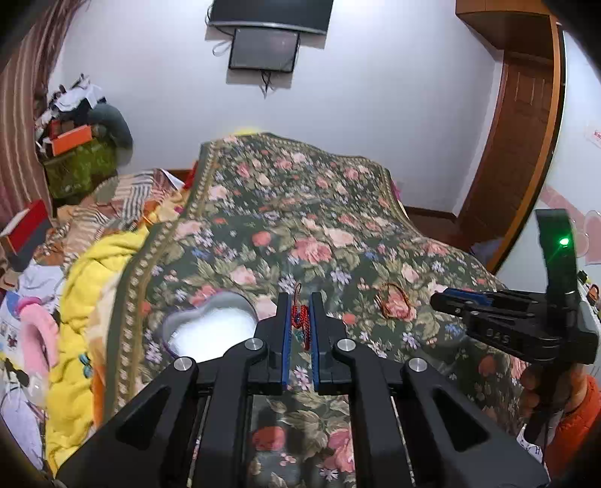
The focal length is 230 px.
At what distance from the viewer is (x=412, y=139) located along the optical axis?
5.182ft

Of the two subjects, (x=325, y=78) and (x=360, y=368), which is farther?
(x=325, y=78)

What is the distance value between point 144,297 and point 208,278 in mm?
92

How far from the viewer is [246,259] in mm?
325

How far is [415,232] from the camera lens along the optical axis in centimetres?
69.9

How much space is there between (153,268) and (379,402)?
318 millimetres

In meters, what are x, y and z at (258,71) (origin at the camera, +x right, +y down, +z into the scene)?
(-0.264, -1.065, 1.142)

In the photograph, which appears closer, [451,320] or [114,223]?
[451,320]

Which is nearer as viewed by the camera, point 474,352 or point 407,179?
point 474,352

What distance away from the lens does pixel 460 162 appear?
5.778ft

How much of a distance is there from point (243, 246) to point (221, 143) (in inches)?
19.38

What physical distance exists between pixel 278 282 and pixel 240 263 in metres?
0.062

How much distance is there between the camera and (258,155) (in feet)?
2.389

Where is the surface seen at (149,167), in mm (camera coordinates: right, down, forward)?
(-1107, -540, 1360)

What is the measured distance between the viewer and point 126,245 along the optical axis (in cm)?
35.8

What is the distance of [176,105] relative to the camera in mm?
1152

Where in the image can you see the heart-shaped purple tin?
(210,330)

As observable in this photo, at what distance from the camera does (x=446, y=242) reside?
1747mm

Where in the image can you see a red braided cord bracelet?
(302, 323)
